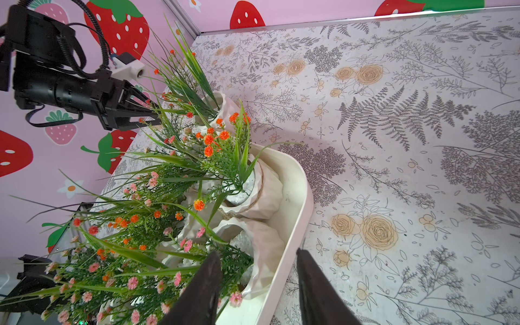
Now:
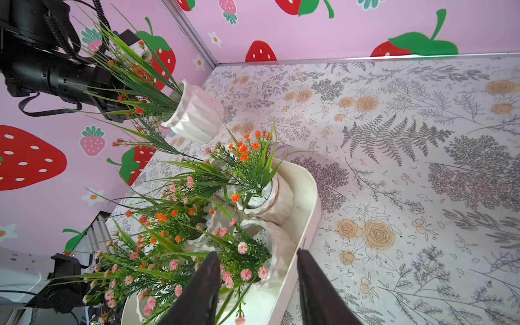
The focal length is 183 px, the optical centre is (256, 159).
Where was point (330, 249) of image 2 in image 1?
[323, 247]
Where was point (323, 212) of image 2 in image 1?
[316, 205]
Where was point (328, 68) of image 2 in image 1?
[323, 33]
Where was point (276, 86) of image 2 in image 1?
[263, 57]
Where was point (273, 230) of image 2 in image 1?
[256, 232]
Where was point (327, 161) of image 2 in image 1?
[321, 145]
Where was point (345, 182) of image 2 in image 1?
[341, 170]
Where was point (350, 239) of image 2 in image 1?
[346, 236]
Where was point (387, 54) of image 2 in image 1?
[395, 11]
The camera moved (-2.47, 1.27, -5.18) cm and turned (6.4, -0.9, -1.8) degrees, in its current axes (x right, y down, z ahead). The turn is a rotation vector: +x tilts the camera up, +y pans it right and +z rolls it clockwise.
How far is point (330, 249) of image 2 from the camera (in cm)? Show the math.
Match in image 1: (323, 247)
Lens distortion: small, but non-square pixels can throw off triangulation
Depth ~ 28.8 cm
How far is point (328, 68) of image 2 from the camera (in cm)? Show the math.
Match in image 1: (323, 33)
Lens distortion: small, but non-square pixels can throw off triangulation
Depth ~ 47.3 cm
